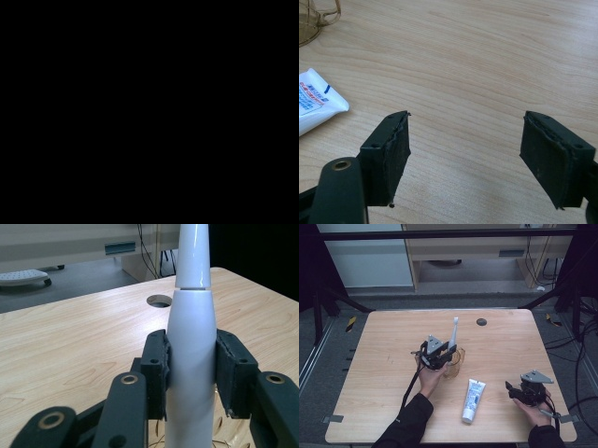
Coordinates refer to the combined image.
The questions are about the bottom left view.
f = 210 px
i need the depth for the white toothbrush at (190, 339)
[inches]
3.6 in
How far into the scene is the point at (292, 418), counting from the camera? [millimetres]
50 mm
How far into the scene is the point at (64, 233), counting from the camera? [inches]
45.8 in
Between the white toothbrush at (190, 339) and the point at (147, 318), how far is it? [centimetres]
25.0 cm
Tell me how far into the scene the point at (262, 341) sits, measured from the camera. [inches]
11.5 in
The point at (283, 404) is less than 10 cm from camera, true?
yes
